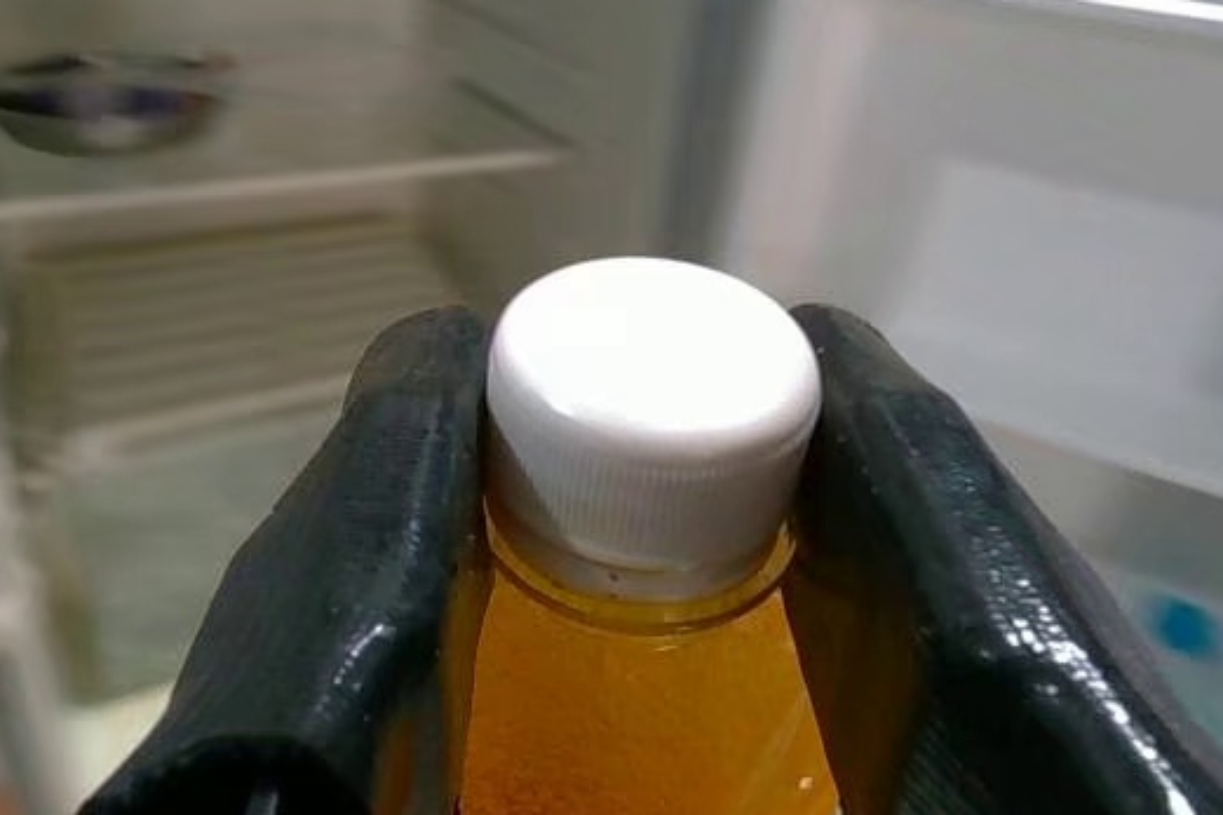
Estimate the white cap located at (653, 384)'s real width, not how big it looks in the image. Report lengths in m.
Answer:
Roughly 0.025 m.
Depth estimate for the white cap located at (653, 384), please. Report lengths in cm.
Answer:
The depth is 7.5 cm.
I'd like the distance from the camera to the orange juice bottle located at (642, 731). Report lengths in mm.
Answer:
Looks like 87 mm.
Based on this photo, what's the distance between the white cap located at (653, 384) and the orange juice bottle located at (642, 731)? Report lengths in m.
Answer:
My estimate is 0.035 m.
